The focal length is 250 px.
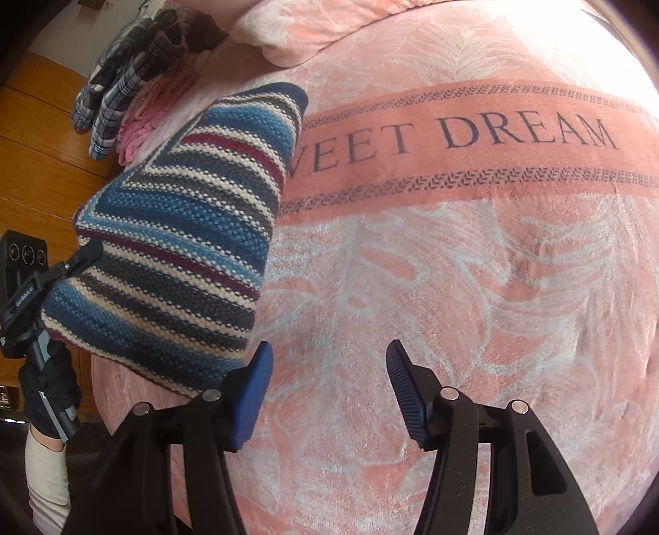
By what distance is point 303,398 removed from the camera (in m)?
0.187

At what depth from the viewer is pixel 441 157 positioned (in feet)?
0.565

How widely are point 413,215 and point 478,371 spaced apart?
0.392 ft

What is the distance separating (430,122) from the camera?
0.595 feet

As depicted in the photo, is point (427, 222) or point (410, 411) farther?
point (427, 222)

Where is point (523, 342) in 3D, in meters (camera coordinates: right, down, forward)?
(0.127, 0.041, 0.126)

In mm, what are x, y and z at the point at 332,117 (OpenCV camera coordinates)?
(3, -175, 231)

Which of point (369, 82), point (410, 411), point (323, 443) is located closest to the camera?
point (410, 411)

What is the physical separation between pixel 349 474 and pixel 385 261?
6.82 inches

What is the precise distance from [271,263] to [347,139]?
0.458 feet

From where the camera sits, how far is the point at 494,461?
0.174ft

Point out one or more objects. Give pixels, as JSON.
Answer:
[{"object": "plaid garment", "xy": [128, 52]}]

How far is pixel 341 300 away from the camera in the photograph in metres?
0.189

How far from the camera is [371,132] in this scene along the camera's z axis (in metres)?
0.205

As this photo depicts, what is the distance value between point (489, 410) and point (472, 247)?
0.383ft

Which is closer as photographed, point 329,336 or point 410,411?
point 410,411

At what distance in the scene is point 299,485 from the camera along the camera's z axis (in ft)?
0.567

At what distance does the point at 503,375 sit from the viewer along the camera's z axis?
0.128 m
